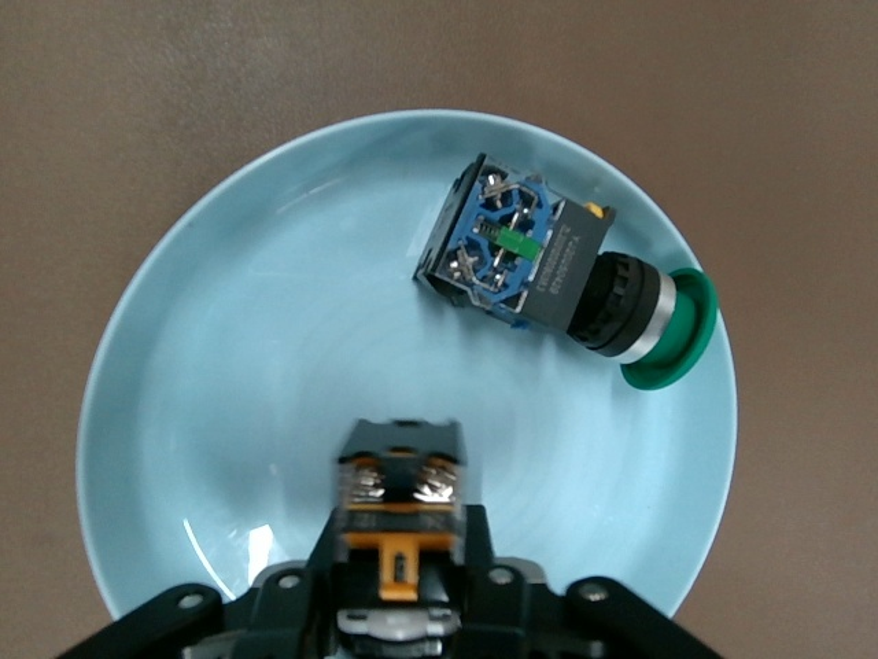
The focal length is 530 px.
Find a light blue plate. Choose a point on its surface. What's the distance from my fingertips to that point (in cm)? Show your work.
Where the fingertips would meet: at (410, 536), depth ≈ 16.4 cm
Light blue plate: at (276, 323), depth ≈ 14.6 cm
Ahead = object depth - fingertip depth = 14.6 - 16.4 = -1.8 cm
Right of the fingertips ≈ -3.6 cm
Down from the fingertips ≈ -6.6 cm
Straight-line distance = √(ahead² + right² + down²) = √((-1.8)² + (-3.6)² + (-6.6)²) = 7.7 cm
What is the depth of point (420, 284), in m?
0.16
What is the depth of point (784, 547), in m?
0.20
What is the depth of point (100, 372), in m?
0.12
